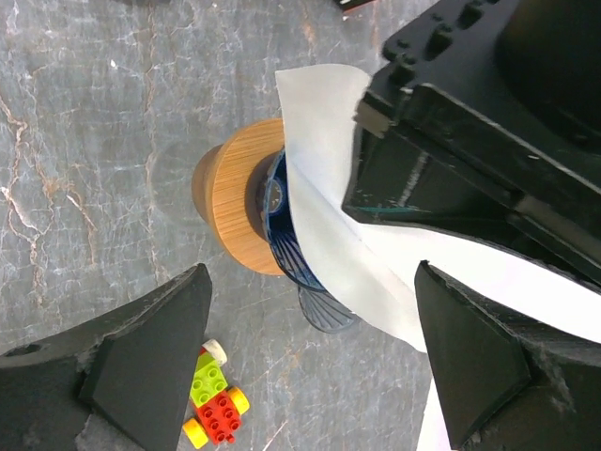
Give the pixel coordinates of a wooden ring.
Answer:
[235,193]

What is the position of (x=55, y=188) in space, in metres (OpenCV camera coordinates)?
(-0.184, -0.028, 0.312)

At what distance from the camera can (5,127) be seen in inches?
11.38

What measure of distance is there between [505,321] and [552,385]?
0.028m

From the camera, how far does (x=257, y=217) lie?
0.247 meters

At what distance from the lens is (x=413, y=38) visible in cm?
10.6

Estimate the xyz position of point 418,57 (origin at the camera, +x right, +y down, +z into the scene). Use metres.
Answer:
(0.030, -0.043, 0.102)

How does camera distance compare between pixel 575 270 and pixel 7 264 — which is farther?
pixel 7 264

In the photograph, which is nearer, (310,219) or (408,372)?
(310,219)

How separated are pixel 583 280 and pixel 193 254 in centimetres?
32.8

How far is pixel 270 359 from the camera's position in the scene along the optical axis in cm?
45.3

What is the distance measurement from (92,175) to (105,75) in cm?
7.8

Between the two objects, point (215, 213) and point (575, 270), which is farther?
point (215, 213)

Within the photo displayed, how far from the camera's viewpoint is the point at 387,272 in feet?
0.652

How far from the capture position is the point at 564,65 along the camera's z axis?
7.9 centimetres

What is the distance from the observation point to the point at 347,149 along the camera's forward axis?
6.04 inches

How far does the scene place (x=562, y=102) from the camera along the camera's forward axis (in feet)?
0.269

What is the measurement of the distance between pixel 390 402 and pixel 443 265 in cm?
48.7
